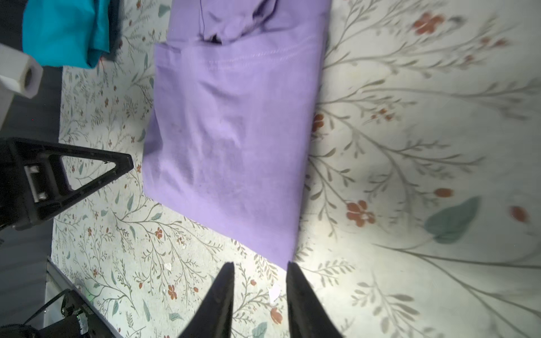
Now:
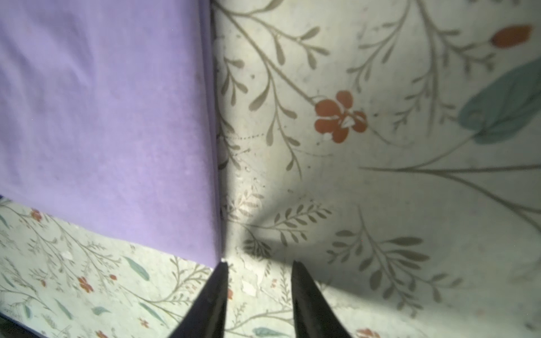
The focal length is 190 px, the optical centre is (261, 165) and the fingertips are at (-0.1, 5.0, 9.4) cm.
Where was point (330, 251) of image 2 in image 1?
[353, 296]
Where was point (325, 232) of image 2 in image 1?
[350, 281]
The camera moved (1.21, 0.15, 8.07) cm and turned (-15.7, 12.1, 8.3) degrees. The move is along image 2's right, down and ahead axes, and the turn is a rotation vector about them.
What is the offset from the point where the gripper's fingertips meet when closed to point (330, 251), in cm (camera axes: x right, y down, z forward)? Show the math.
Same point in image 1: (353, 296)
Lens distortion: small, but non-square pixels can throw off triangulation
Estimated depth ≈ 9.0 cm
Right of the camera ≈ 3.2 cm
Down from the camera ≈ 3.9 cm
Offset = (right, down, depth) - fingertips = (3.2, 3.9, 9.0) - (-0.1, 5.0, 9.4) = (3.3, -1.1, -0.4) cm
Between the fingers? maybe
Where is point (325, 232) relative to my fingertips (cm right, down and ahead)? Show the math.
Same point in image 1: (350, 281)
Lens distortion: small, but non-square pixels can throw off triangulation
Estimated depth ≈ 8.8 cm
Right of the camera ≈ 3.0 cm
Down from the camera ≈ 2.9 cm
Offset = (right, down, depth) - fingertips = (3.0, 2.9, 8.8) - (-0.1, 5.0, 9.4) = (3.1, -2.1, -0.6) cm
Between the fingers? no
